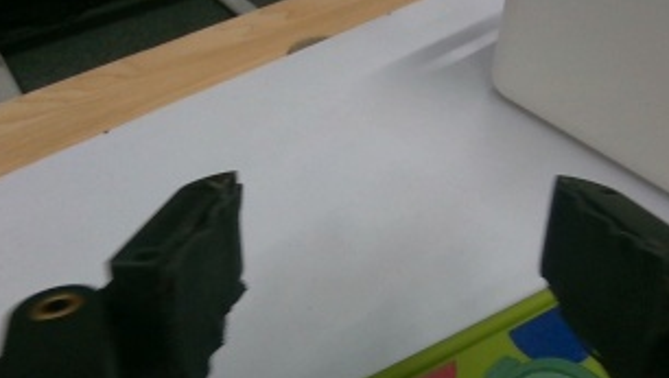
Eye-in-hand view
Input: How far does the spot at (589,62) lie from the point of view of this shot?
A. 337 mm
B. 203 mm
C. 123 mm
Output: B
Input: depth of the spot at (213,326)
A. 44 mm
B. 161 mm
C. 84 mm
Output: C
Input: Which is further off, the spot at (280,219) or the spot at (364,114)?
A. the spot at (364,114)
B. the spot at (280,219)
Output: A
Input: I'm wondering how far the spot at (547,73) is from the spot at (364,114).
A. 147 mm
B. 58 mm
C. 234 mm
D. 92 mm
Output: D
